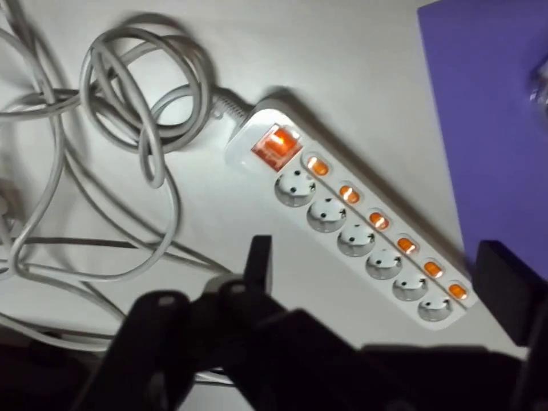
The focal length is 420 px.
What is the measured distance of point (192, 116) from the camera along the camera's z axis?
392 mm

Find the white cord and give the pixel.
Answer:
(125, 91)

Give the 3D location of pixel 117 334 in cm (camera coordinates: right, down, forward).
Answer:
(-3.6, 3.0, 9.9)

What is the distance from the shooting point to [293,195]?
1.361 ft

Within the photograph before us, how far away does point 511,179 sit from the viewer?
1.350ft

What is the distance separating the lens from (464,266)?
0.460m

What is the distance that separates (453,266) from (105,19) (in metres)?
0.409

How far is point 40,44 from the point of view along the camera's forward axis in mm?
389

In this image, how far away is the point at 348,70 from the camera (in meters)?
0.379

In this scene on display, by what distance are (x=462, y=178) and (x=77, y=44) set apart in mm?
385

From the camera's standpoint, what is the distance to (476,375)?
8.6 centimetres

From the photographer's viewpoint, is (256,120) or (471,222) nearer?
(256,120)

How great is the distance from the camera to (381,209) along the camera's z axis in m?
0.403

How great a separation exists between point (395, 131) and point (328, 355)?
35.0 cm

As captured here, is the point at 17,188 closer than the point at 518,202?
No

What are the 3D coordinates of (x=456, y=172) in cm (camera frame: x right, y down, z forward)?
(18.4, -3.3, 41.3)

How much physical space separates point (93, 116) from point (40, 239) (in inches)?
7.27

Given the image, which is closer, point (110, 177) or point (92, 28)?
point (92, 28)
